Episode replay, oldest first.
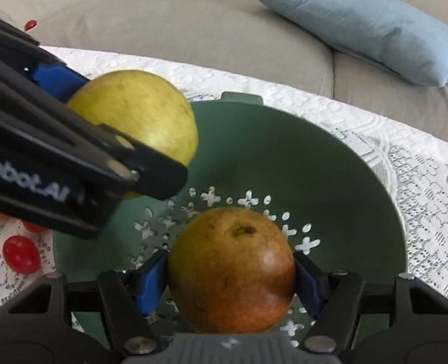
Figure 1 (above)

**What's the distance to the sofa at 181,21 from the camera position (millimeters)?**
557 millimetres

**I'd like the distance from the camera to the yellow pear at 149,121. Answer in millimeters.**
123 millimetres

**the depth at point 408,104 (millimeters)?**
459 millimetres

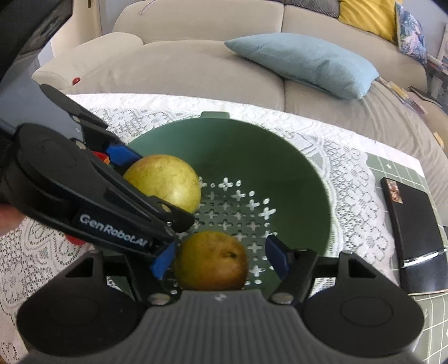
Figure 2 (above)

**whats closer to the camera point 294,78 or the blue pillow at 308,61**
The blue pillow at 308,61

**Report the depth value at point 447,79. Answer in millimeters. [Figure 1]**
417 millimetres

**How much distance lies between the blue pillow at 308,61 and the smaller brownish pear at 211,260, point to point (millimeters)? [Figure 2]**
558 millimetres

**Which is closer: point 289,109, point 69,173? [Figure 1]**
Point 69,173

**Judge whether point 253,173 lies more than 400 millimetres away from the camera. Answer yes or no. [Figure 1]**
No

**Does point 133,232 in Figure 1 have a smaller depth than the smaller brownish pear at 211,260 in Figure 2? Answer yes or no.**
No

